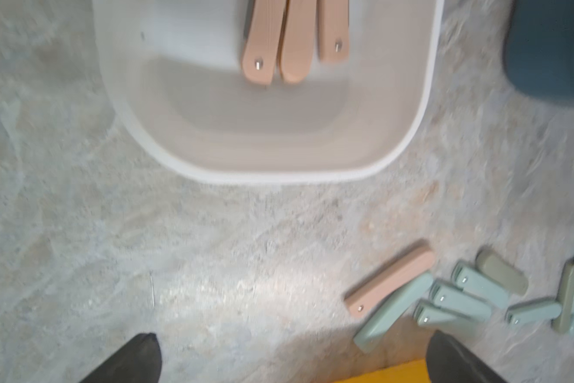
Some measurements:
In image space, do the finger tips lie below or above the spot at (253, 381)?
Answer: above
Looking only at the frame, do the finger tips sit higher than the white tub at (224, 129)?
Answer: no
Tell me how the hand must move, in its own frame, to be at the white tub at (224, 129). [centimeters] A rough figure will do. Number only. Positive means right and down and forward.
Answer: -5, -3, 12
